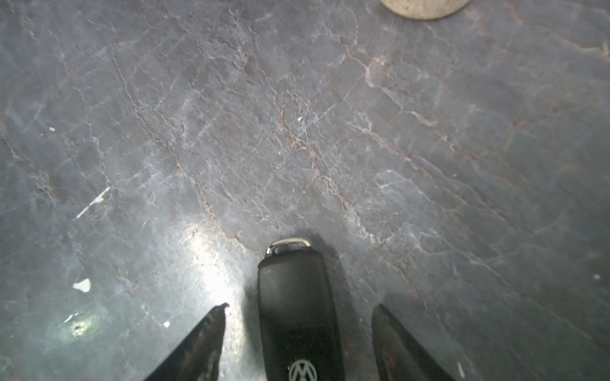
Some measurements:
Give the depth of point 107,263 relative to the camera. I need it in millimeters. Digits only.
122

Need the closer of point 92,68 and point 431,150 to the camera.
point 431,150

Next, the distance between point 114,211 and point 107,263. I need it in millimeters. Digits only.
27

